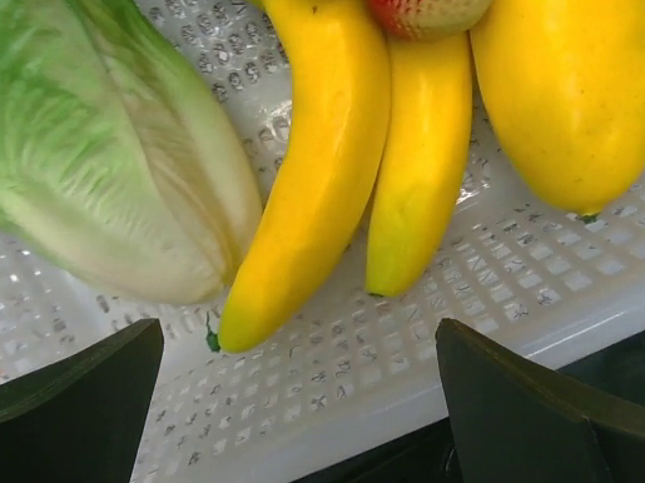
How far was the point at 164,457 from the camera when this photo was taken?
0.618 ft

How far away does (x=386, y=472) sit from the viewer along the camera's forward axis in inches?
10.29

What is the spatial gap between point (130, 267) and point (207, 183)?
0.142ft

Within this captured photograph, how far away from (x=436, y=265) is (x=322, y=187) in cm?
7.6

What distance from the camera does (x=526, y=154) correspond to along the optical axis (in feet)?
0.57

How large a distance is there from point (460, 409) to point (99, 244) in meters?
0.14

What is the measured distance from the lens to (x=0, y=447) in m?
0.07

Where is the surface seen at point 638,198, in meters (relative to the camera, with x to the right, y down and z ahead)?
(0.117, -0.016, 0.187)

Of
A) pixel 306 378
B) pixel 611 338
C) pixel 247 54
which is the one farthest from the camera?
pixel 247 54

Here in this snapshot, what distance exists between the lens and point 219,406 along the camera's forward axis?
0.672 ft

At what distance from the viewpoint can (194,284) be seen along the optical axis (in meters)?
0.19

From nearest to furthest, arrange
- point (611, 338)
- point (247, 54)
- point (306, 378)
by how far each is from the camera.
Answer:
point (611, 338) < point (306, 378) < point (247, 54)

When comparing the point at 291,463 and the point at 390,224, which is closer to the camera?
the point at 291,463

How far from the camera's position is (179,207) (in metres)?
0.18

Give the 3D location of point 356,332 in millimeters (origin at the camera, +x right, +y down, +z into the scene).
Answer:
(14, 38, 204)

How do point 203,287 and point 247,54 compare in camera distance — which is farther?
point 247,54

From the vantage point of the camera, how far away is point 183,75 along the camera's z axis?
0.19 m

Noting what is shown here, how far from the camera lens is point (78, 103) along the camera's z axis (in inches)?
6.16

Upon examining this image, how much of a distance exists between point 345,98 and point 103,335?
189 mm

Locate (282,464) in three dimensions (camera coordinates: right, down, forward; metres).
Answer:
(-0.013, 0.074, 0.158)

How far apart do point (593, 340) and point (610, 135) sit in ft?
0.21

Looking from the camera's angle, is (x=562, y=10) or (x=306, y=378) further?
(x=306, y=378)

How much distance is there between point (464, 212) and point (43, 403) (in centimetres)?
19.5
